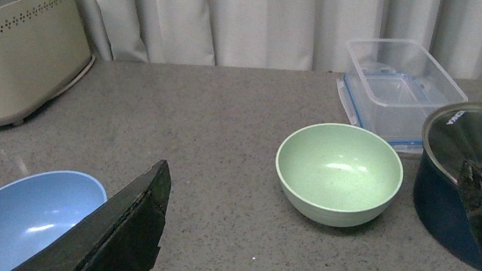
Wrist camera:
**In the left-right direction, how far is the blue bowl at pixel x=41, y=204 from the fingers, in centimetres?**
25.7 cm left

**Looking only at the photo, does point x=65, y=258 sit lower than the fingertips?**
Yes

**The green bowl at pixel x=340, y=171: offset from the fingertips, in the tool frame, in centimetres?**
6.7 cm right, 23.2 cm down and 24.6 cm forward

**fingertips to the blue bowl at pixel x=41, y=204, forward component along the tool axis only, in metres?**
0.177 m

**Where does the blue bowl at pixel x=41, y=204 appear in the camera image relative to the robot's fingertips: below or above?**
Below

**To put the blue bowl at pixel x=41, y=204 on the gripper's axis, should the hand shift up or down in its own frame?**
Down

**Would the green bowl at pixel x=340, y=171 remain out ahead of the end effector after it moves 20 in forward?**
No

